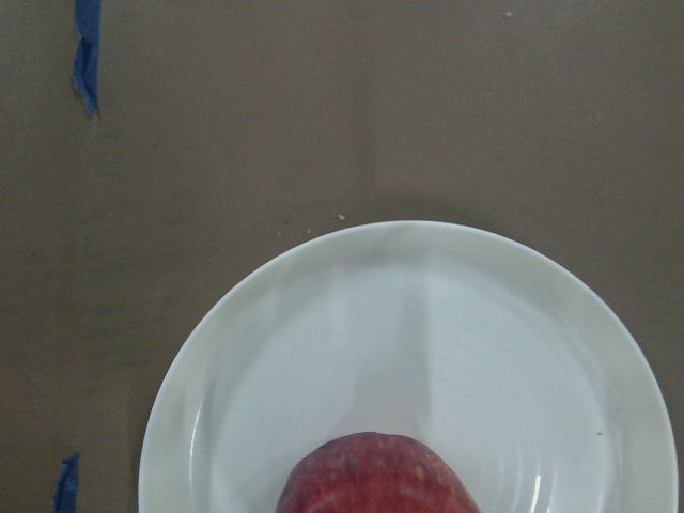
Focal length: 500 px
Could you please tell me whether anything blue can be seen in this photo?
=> Yes, it can
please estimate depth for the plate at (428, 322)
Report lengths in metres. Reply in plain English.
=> The plate at (428, 322) sits about 0.184 meters away.
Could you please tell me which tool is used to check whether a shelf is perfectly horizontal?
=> A spirit level
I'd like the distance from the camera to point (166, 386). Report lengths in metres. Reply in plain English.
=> Its depth is about 0.167 meters.
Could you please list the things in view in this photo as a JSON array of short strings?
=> ["white plate", "red apple-like fruit", "pieces of blue tape", "brown surface"]
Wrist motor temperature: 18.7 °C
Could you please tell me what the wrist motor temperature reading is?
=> The wrist motor temperature is 18.7 °C.
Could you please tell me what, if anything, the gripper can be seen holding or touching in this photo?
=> Nothing that can be seen
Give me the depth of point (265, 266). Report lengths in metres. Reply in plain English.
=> Depth: 0.170 meters.
